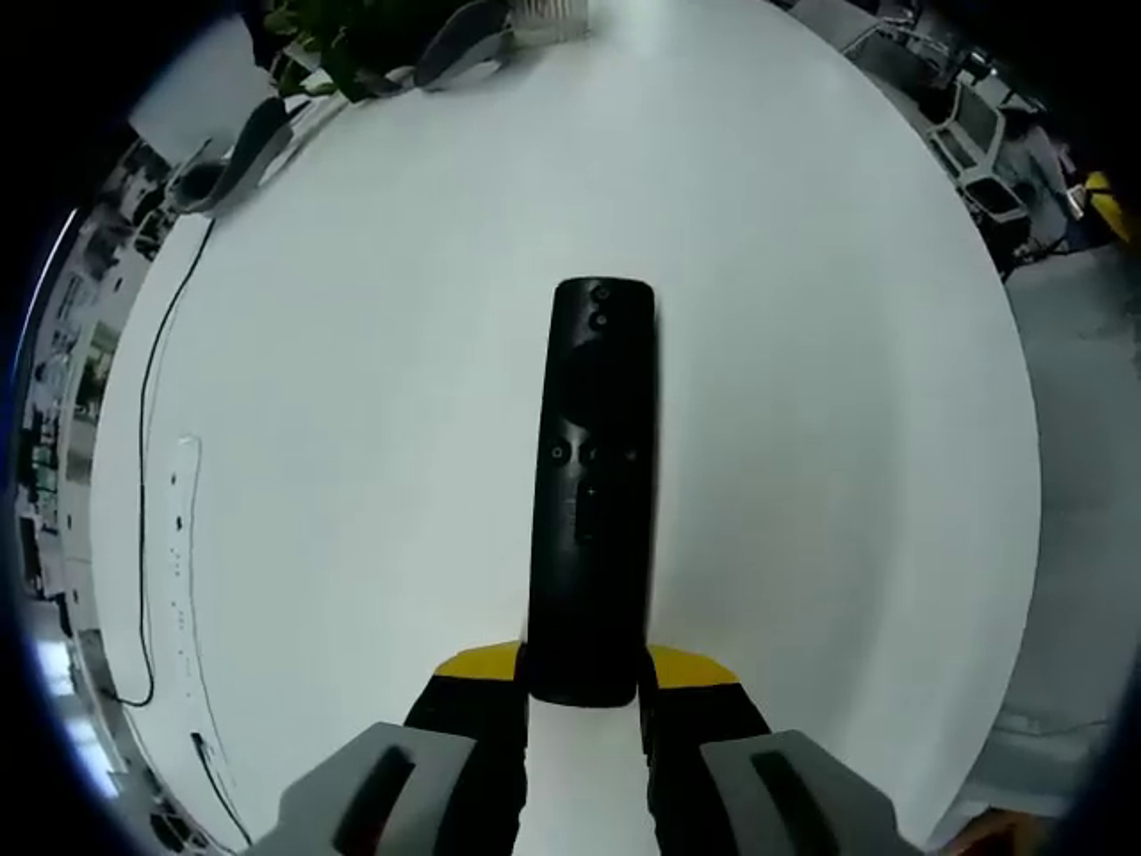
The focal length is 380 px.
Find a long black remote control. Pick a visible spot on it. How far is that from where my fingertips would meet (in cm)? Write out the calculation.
Where the fingertips would meet: pixel (581, 602), depth ≈ 12.4 cm
Long black remote control: pixel (592, 530), depth ≈ 10.7 cm
Ahead = object depth - fingertip depth = 10.7 - 12.4 = -1.7 cm
Right of the fingertips ≈ 0.4 cm
Down from the fingertips ≈ -2.9 cm
Total distance = √(ahead² + right² + down²) = √((-1.7)² + 0.4² + (-2.9)²) = 3.4 cm
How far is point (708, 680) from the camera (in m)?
0.078
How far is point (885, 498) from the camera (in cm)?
12.3
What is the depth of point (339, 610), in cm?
12.7
